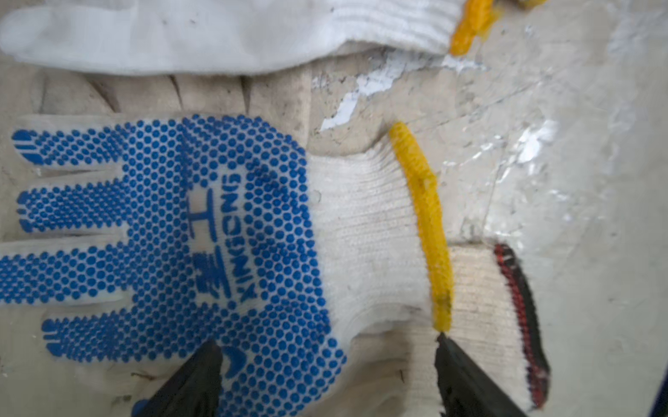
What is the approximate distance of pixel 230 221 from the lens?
11.3cm

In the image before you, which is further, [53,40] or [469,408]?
[53,40]

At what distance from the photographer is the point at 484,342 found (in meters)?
0.118

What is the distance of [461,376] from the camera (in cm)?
8.1

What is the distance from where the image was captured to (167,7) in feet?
0.350

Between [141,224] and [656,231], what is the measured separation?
0.691 ft

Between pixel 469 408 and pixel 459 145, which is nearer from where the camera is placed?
pixel 469 408

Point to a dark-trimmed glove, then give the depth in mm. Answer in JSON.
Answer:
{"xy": [478, 297], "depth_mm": 118}

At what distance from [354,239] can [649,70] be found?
12.7 cm

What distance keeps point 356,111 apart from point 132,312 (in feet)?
0.421

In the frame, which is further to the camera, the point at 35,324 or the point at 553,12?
the point at 35,324

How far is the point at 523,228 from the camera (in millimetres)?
118

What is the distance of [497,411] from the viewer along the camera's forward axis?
0.067m

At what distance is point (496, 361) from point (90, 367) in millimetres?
187

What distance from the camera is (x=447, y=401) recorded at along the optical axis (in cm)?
9.1

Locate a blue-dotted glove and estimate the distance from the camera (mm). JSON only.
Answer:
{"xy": [191, 254], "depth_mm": 122}

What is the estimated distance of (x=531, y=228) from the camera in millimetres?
118

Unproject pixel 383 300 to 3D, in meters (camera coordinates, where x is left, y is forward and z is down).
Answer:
(-0.019, 0.116, 0.034)

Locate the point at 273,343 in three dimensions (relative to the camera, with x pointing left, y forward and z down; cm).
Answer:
(2.4, 11.5, 5.0)
